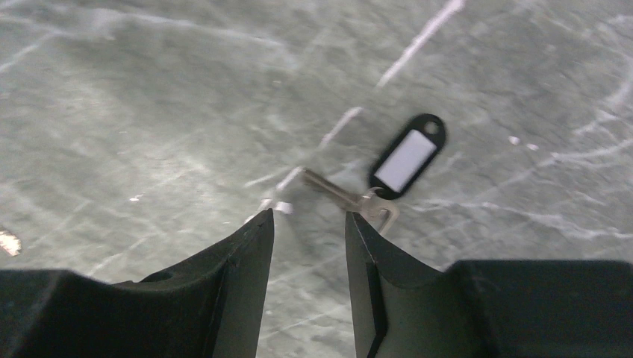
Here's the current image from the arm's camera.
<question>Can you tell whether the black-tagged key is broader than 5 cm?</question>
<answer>no</answer>
